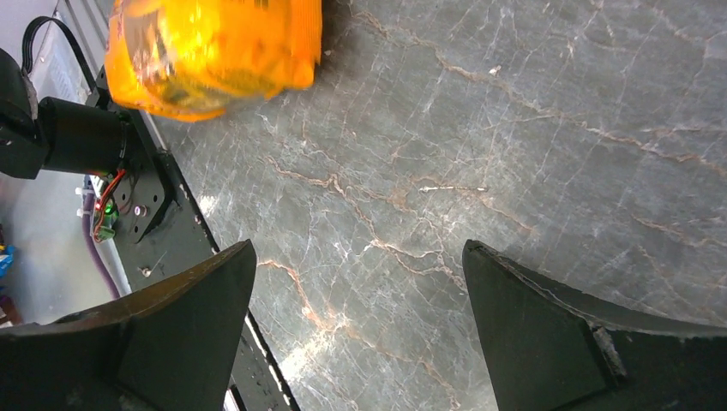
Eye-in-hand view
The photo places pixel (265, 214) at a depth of 25.4 cm.
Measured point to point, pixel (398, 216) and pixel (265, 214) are 10.2 cm apart.
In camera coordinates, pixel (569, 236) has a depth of 15.3 cm.
